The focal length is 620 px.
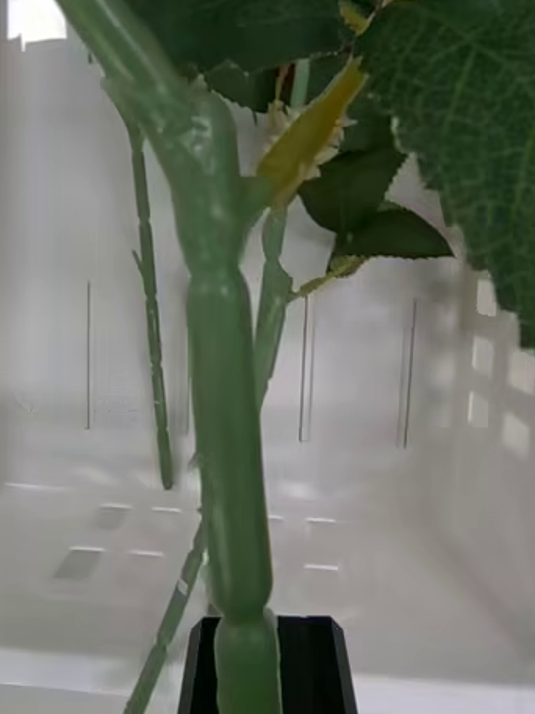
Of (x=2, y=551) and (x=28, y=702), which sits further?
(x=28, y=702)

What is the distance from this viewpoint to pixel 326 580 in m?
0.262

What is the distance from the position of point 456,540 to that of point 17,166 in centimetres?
27.3

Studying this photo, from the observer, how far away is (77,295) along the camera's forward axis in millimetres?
306

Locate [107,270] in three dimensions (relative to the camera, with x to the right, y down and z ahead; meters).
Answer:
(-0.080, -0.043, 0.303)

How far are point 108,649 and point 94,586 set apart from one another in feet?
0.115

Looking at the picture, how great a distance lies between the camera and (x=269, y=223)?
0.286 metres

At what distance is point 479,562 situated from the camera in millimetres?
259

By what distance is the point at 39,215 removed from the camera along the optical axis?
0.986 feet

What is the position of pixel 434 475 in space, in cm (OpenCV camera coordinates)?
(8.1, 5.7, 30.3)

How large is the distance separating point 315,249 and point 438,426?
105 mm

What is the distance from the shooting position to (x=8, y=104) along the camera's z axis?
293mm

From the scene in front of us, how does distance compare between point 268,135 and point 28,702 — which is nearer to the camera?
point 268,135

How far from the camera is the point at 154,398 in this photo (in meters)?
0.310

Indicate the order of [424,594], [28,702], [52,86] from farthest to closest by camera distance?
1. [28,702]
2. [52,86]
3. [424,594]

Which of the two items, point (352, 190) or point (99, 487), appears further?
point (99, 487)

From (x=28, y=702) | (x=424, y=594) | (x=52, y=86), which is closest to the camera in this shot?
(x=424, y=594)

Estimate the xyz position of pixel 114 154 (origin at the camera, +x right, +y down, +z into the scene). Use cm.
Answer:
(-7.4, -9.9, 29.3)

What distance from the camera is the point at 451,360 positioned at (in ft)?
0.974

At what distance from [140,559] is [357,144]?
0.201 meters

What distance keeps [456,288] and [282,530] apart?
0.141 meters

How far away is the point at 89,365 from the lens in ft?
1.021

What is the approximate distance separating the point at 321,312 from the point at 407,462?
0.085m
